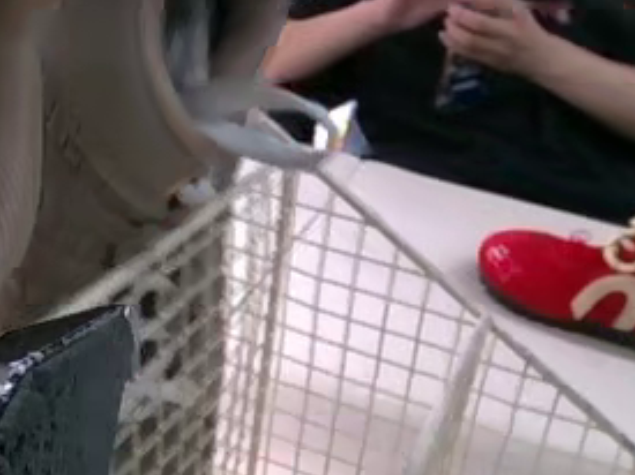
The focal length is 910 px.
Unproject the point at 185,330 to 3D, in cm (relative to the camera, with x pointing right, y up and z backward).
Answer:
(-3.7, -2.7, -26.1)

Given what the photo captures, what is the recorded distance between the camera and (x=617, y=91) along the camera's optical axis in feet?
3.331

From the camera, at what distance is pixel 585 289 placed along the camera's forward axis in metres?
0.571

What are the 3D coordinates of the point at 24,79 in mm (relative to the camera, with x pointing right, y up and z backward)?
(-48, 26, -153)

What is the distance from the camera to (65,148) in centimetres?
19.8

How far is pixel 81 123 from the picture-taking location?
195 mm

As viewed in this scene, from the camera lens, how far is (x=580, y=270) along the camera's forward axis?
22.65 inches

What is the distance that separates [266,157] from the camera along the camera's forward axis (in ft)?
0.701

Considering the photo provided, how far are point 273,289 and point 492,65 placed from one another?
75.4 cm

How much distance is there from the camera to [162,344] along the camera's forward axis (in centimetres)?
25.3

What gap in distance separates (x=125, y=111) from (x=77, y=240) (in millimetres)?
35

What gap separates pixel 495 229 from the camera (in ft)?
2.319

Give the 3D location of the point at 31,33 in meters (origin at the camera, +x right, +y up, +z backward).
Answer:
(-0.045, 0.032, -0.147)

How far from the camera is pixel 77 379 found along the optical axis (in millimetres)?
85

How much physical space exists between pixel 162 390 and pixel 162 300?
0.127ft
